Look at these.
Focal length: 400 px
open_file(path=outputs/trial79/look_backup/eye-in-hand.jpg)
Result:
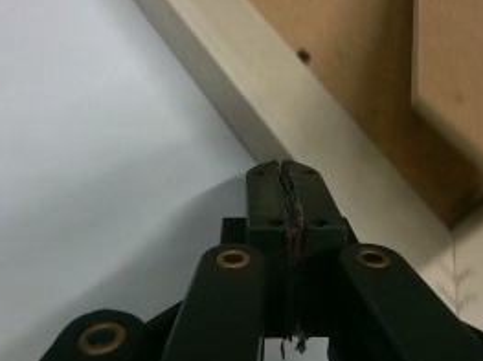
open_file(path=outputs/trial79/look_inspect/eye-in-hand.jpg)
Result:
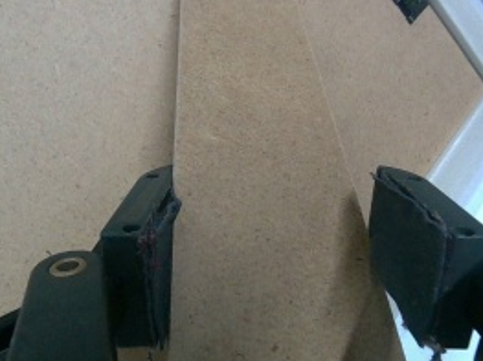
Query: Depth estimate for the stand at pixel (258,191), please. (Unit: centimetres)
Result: 9.8
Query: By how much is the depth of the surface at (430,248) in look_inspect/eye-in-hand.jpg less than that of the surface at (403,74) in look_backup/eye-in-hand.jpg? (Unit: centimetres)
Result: 10.9
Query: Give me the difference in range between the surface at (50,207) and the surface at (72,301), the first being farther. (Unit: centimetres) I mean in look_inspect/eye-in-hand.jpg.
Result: 6.9
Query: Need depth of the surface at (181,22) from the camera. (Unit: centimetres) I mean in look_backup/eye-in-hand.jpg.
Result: 14.9
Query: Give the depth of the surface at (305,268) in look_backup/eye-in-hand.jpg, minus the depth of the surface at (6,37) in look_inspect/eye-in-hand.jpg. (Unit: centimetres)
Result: -7.0
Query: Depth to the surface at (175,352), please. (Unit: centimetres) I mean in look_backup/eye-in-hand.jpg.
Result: 5.0
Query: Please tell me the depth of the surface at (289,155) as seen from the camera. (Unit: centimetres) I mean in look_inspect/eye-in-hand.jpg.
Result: 10.9
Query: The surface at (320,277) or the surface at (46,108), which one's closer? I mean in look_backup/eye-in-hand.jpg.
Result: surface at (320,277)
